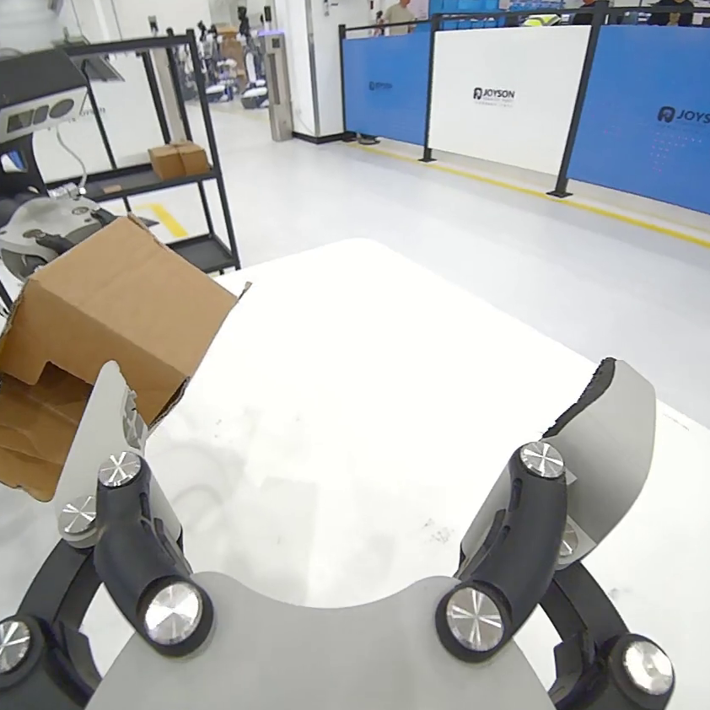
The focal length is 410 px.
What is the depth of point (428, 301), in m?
0.632
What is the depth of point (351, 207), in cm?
279.6
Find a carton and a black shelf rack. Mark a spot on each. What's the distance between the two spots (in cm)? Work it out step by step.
Carton: at (119, 296), depth ~ 20.6 cm
Black shelf rack: at (209, 253), depth ~ 167.4 cm
Gap in the image plane ~ 53.1 cm
Depth gap = 167.4 - 20.6 = 146.8 cm
Distance = sqrt(gap in the image plane**2 + depth gap**2) = sqrt(53.1**2 + 146.8**2) = 156.1 cm
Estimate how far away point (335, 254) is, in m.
0.800
